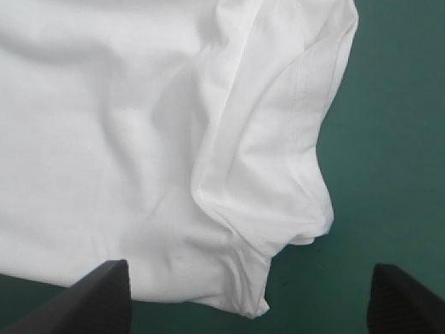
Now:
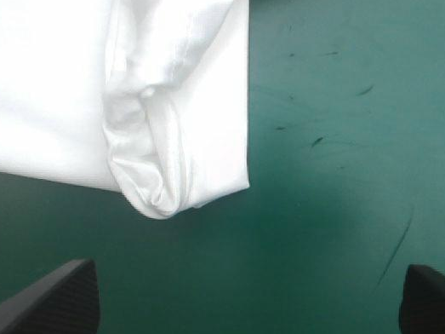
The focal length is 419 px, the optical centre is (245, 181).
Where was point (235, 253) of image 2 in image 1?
out of view
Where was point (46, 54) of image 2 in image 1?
[82, 216]
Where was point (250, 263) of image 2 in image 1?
out of view
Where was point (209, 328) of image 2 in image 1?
out of view
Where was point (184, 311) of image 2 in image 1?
out of view
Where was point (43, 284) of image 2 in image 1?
on the gripper
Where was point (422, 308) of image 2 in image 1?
on the gripper
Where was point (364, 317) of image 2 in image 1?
out of view
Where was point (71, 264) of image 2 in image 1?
on the gripper
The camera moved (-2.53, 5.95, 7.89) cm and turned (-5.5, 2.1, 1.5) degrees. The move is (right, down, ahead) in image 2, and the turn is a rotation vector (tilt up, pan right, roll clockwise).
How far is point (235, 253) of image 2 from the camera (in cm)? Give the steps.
In image 1: out of view, so can't triangulate
Depth: about 21.1 cm
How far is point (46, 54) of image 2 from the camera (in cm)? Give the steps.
In image 1: (82, 216)
Lens distortion: small
Without the rotation = (82, 216) rotated by (5.5, -2.1, -1.5) degrees = (65, 180)
Disparity in y = 180 - 54 = 126 px
Pixels from centre = 180 - 181 = -1 px
Depth = (focal length * move down - pixels from centre * move ahead) / disparity = (419 * 5.95 - (-1) * 7.89) / 126 = (2493.05 - (-7.89)) / 126 = 2500.94 / 126 = 19.8 cm
